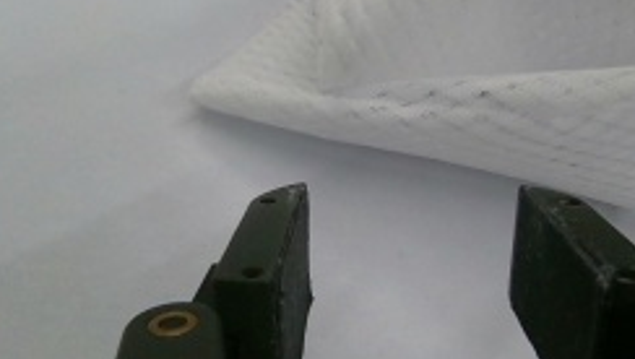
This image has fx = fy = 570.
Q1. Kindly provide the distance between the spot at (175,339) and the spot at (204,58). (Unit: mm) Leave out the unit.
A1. 132

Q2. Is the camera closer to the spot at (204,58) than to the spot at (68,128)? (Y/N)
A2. N

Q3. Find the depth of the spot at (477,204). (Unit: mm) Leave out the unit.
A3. 186

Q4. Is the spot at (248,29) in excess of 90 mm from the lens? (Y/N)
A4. Y

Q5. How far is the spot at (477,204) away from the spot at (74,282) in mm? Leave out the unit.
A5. 123

